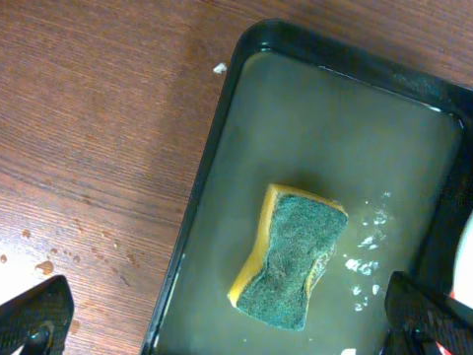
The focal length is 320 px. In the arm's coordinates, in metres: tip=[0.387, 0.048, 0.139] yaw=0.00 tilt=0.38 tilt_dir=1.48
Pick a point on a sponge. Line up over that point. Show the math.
Sponge: at (304, 218)
Where the gripper would land: (223, 209)
Offset right in the image ≈ 0.055 m
Offset up in the image ≈ -0.002 m
Image right, in the arm's axes = (cos(yaw), sin(yaw)) = (cos(0.00), sin(0.00)) = (1.000, 0.000)
Image up, in the arm's axes = (-sin(yaw), cos(yaw)) = (0.000, 1.000)
Move = offset right × image right + offset up × image up = 0.055 × (1.000, 0.000) + (-0.002) × (0.000, 1.000) = (0.055, -0.002) m
New position = tip + move = (0.387, 0.048) + (0.055, -0.002) = (0.442, 0.046) m
Distance to move = √(0.055² + (-0.002)²) = 0.055 m
Lined up already (within 0.02 m)? 0.055 ≥ 0.02, so no
